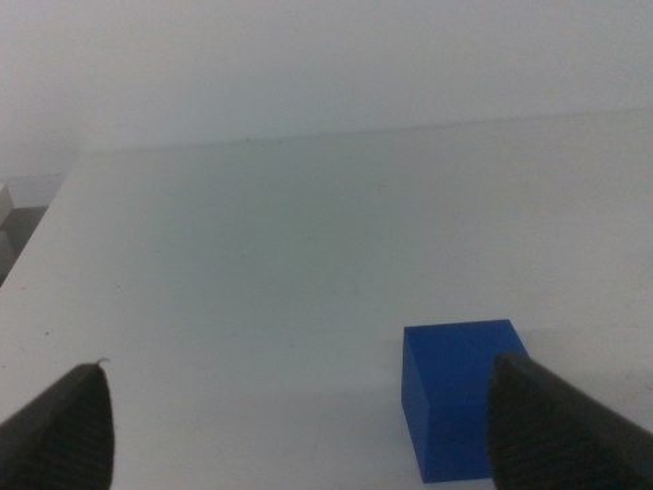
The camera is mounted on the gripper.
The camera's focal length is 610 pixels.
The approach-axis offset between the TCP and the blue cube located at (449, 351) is 14.0 cm.
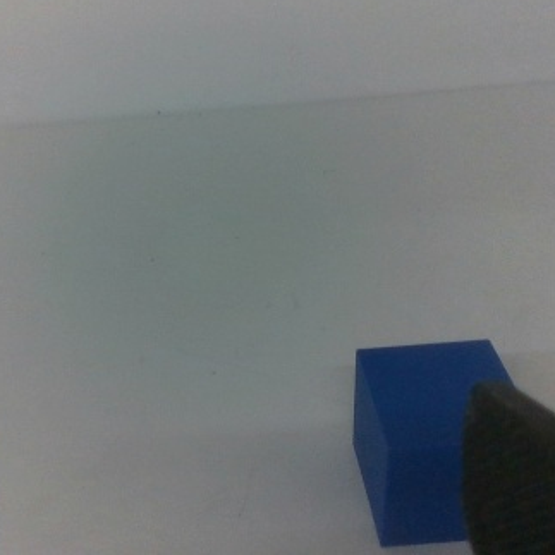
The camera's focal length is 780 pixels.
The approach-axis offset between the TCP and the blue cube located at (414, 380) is 14.0 cm.
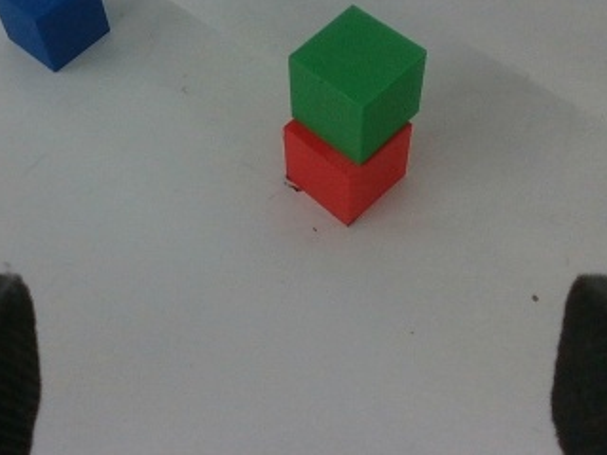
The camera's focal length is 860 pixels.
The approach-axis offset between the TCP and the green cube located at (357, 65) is 29.8 cm.
